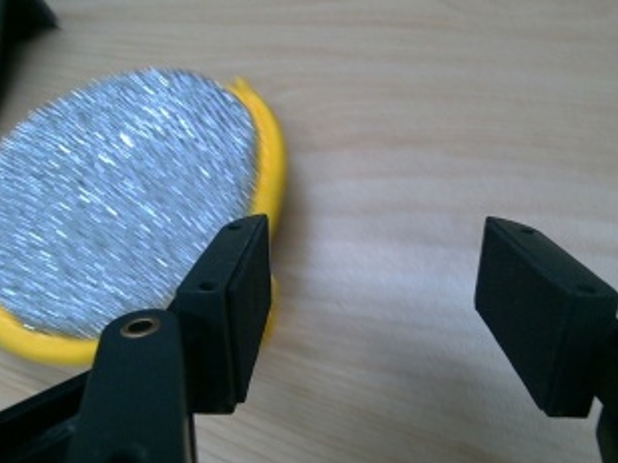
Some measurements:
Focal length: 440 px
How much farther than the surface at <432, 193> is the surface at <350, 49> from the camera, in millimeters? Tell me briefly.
46 mm farther.
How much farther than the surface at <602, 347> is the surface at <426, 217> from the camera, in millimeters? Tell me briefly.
88 mm farther.
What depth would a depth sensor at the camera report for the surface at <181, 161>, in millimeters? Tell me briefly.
It's 153 mm away.
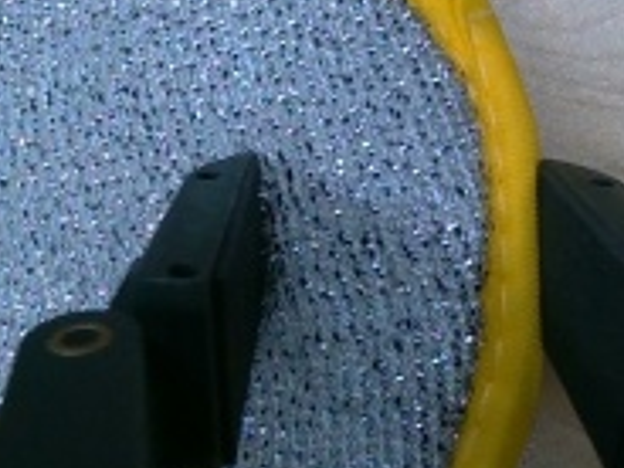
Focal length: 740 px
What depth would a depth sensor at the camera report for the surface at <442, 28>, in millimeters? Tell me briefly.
It's 95 mm away.
